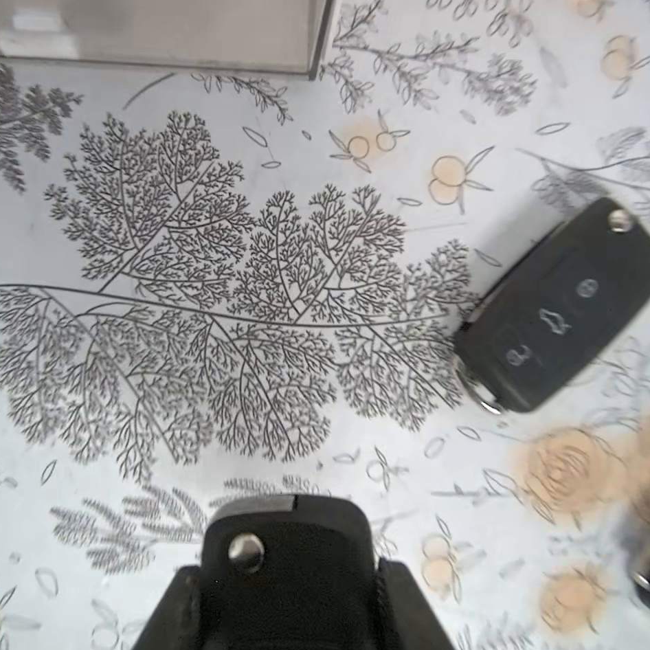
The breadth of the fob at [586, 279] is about 3.3 centimetres.
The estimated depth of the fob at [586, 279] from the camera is 13.6 centimetres.
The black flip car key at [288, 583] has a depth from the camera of 7.9 centimetres.
